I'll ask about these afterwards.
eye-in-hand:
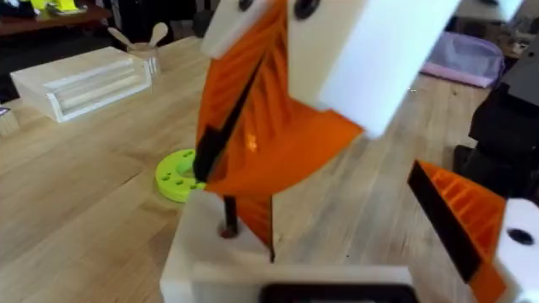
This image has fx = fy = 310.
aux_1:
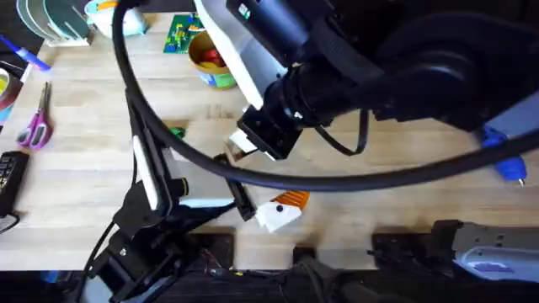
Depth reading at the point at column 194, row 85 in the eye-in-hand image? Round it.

About 64 cm.

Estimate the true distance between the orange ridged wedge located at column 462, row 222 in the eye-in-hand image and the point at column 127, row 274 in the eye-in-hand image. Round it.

About 30 cm.

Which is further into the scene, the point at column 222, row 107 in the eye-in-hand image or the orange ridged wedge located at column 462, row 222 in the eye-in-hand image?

The point at column 222, row 107 in the eye-in-hand image.

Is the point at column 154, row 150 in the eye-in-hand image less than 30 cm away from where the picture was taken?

No.

